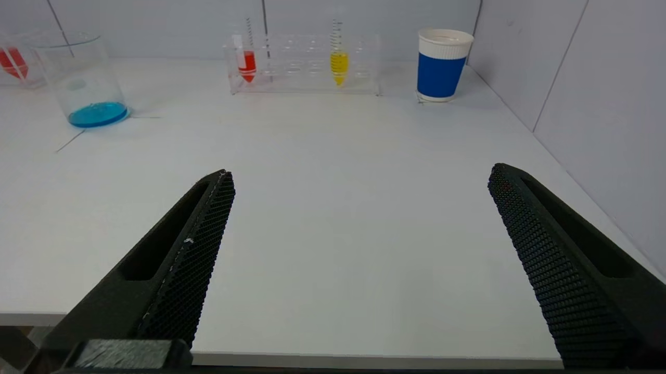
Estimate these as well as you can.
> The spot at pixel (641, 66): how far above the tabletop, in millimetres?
Around 123 mm
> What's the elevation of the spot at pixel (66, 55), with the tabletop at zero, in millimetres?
Around 94 mm
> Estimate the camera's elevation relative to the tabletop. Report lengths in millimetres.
Around 216 mm
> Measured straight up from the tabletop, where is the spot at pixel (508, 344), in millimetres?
Around 0 mm
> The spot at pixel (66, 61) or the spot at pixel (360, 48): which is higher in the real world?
The spot at pixel (66, 61)
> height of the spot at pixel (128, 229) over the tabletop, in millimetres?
Around 0 mm
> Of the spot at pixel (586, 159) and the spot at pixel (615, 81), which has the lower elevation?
The spot at pixel (586, 159)
